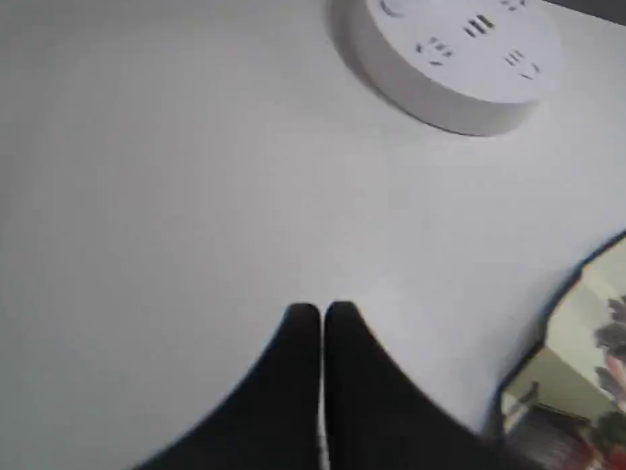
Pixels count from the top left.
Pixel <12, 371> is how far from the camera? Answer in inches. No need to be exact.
10 inches
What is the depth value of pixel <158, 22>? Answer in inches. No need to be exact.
15 inches
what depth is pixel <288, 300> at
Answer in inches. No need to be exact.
12 inches
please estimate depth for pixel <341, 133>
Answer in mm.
371 millimetres
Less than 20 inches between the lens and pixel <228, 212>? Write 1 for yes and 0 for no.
1
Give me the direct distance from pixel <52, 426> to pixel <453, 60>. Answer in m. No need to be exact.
0.30 metres
